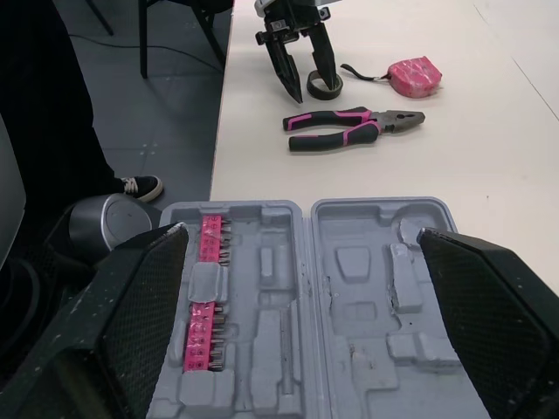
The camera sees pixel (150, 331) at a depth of 7.1 centimeters.
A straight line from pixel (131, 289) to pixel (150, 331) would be 1.3 centimeters long.
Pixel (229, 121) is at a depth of 38.1 centimeters.
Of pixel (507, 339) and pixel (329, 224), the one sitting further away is pixel (329, 224).
